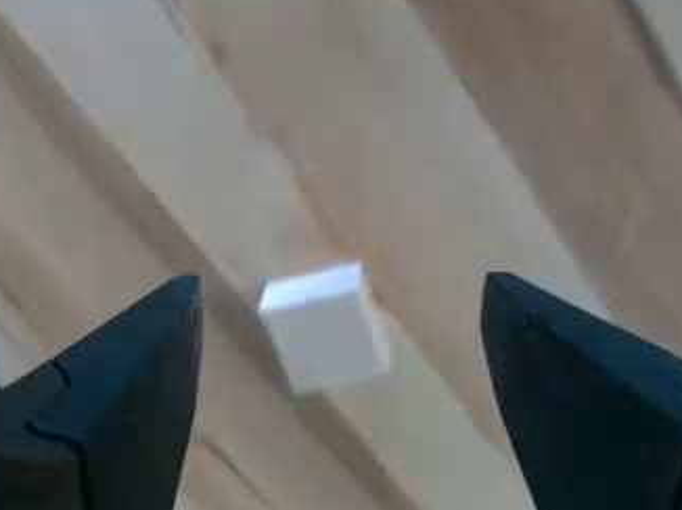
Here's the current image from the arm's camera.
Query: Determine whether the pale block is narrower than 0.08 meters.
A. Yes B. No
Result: A.
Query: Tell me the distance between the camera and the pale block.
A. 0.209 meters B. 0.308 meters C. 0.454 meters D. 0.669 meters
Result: A.
